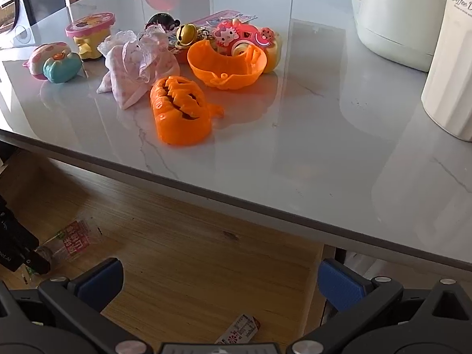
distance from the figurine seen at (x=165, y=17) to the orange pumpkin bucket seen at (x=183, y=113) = 18 cm.
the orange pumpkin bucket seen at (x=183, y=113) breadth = 5 cm.
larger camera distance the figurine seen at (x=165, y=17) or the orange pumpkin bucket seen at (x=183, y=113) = The figurine.
